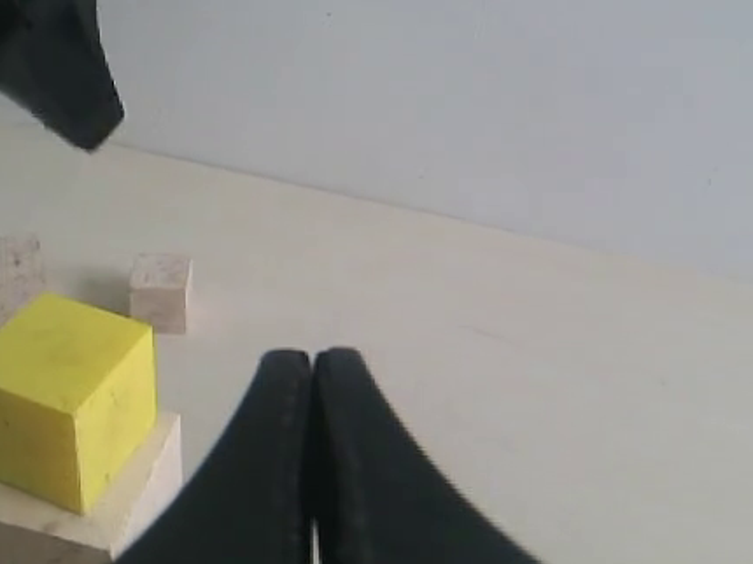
The small wooden cube at column 161, row 275 is roughly 3.9 centimetres across.
In the depth comparison of the yellow cube at column 56, row 394 and the small wooden cube at column 161, row 275, the closer one is the yellow cube.
